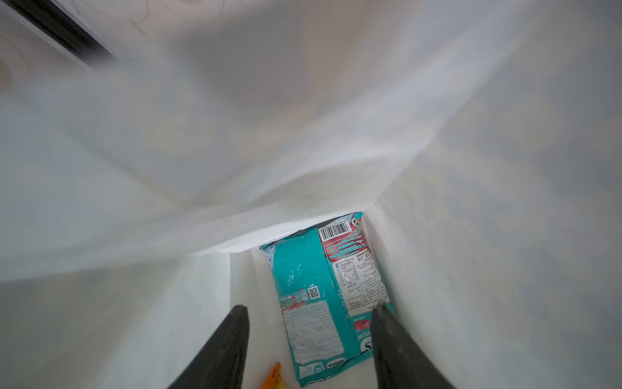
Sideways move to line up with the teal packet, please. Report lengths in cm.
3.0 centimeters right

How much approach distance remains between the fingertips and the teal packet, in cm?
12.4 centimeters

